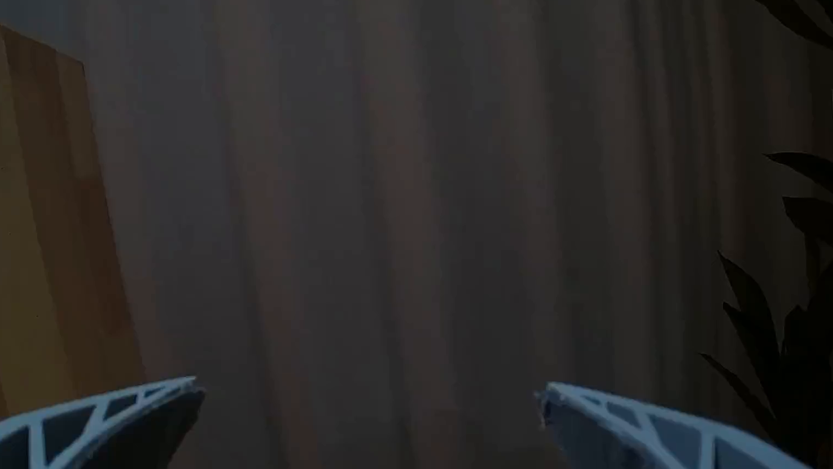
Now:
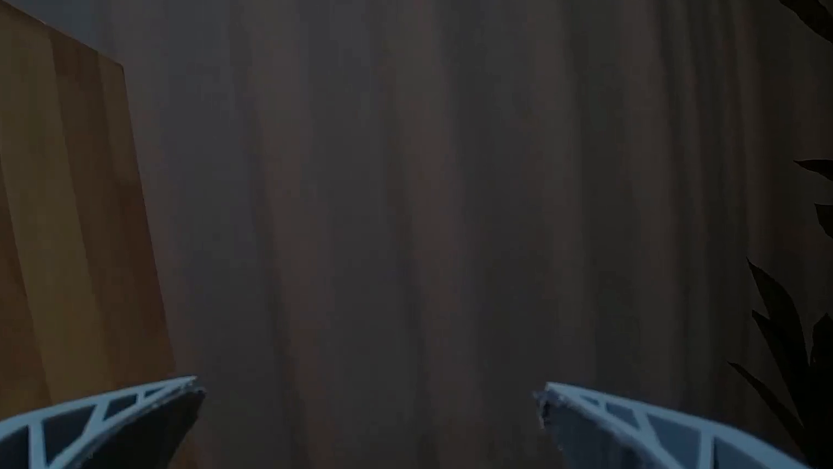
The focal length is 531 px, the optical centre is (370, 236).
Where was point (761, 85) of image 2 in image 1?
[732, 80]
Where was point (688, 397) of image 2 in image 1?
[662, 389]
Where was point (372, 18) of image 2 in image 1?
[344, 14]
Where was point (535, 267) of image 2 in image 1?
[508, 262]
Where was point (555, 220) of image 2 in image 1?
[527, 215]
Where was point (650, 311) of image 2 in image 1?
[623, 304]
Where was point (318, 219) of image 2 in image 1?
[292, 215]
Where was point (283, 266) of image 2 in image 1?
[257, 263]
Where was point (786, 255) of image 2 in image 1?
[758, 248]
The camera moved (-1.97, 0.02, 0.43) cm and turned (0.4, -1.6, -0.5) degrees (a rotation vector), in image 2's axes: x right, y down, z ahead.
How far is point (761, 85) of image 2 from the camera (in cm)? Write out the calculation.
Match in image 1: (732, 80)
Lens distortion: too large to triangulate
Estimated depth ≈ 93.1 cm
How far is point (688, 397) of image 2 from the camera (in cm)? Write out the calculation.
Match in image 1: (662, 389)
Lens distortion: too large to triangulate
Estimated depth ≈ 100.4 cm
